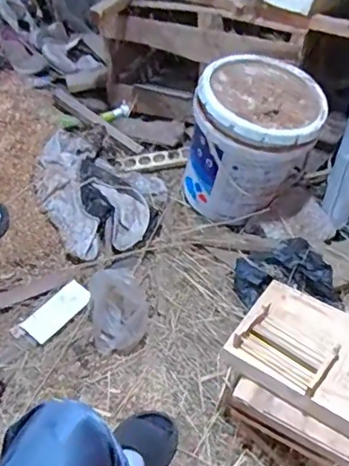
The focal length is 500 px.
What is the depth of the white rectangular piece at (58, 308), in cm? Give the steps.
Opposite edges: (29, 335), (84, 287)
Real size ≈ 16.6 cm
Size in the image = √((84 − 29)² + (335 − 287)²) = 73 px
Depth = focal length × real size ÷ size in the image = 500 × 16.6 ÷ 73 = 113.7 cm
